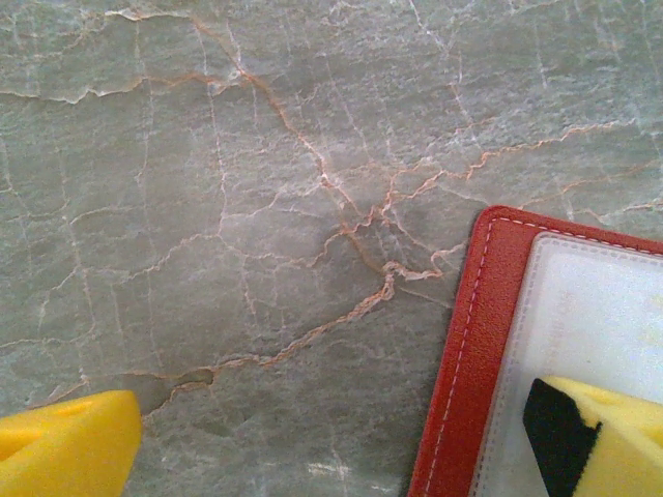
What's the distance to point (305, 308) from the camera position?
About 10.6 cm.
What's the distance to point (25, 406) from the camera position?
About 11.4 cm.
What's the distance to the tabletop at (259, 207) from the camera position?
About 10.7 cm.
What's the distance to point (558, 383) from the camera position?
About 8.7 cm.
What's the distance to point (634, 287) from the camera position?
About 9.8 cm.
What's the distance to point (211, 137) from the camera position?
About 10.8 cm.
